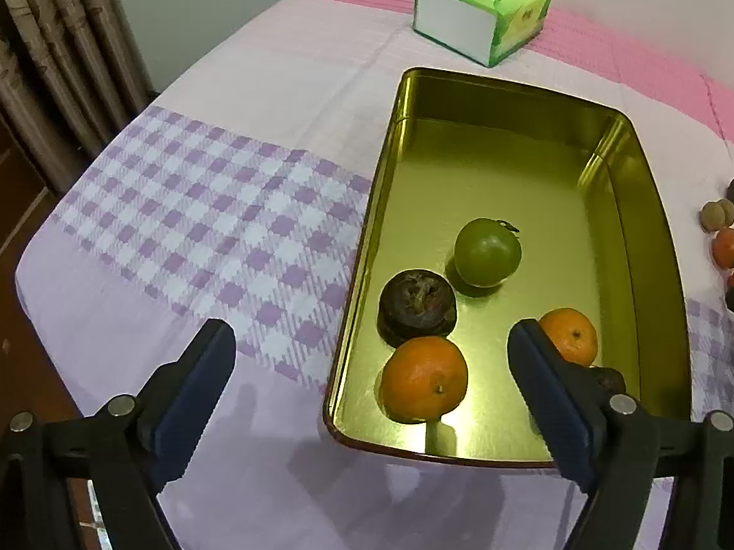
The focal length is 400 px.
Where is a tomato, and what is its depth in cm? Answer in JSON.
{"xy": [489, 254], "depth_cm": 19.8}
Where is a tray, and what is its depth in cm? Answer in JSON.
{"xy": [557, 165], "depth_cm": 27.3}
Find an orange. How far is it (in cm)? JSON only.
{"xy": [425, 372], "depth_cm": 15.7}
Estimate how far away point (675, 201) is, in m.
0.259
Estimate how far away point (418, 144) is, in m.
0.279
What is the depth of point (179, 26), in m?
0.767
